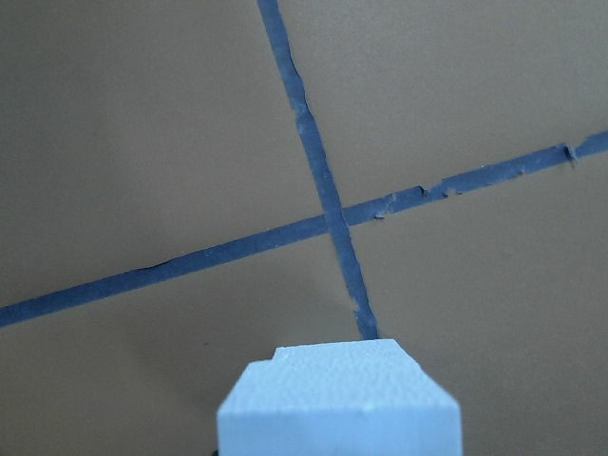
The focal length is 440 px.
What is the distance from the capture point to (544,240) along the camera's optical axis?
0.226m

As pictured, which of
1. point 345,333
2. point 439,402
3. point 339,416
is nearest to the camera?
point 339,416

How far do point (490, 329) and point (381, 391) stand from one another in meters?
0.108

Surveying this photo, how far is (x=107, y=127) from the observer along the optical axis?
229 millimetres

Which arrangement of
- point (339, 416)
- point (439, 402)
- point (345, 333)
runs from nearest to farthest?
point (339, 416)
point (439, 402)
point (345, 333)

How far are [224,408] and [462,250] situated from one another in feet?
0.488

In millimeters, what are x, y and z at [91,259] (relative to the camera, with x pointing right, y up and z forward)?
(-109, -15, 226)

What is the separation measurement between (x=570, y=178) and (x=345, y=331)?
140mm

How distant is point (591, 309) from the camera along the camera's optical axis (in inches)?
8.83

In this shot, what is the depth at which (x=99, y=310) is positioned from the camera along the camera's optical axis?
0.225m

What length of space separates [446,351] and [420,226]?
0.065m

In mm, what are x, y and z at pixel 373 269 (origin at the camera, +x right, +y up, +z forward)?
(35, -20, 225)

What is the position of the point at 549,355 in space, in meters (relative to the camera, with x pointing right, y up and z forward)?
(0.124, -0.063, 0.223)

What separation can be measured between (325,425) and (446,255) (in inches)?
5.18

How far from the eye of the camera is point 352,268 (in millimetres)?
225

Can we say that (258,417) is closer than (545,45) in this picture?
Yes

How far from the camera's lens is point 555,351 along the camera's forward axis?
0.223 m

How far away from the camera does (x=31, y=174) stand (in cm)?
22.8

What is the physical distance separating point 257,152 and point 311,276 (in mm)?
70

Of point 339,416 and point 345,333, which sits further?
point 345,333

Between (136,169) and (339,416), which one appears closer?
(339,416)

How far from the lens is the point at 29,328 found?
0.224 m

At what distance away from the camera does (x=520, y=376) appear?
0.223m
